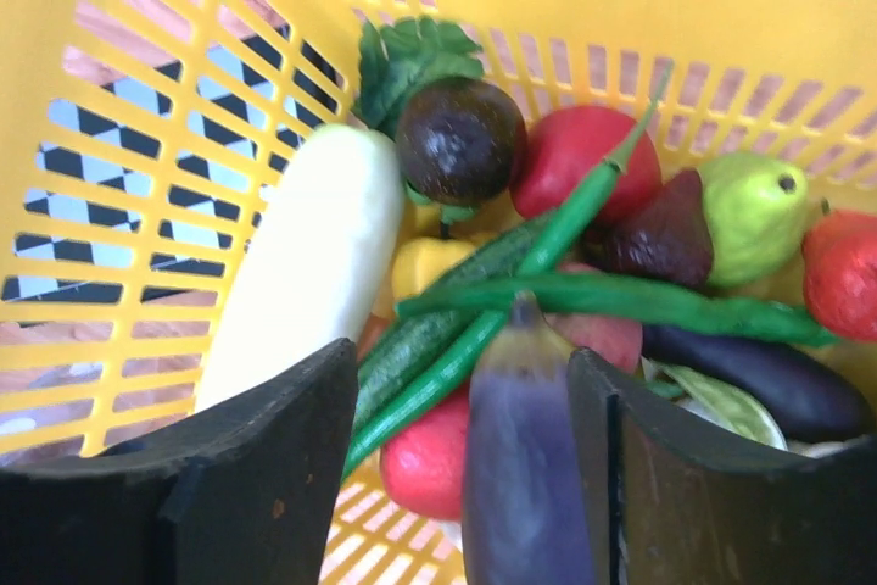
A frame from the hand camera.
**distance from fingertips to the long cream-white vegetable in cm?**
11.3

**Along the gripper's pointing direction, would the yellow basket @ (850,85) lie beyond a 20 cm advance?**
no

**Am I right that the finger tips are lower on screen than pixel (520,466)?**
no

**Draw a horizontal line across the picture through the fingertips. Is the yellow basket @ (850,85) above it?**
yes

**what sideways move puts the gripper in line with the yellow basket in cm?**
right 15.1

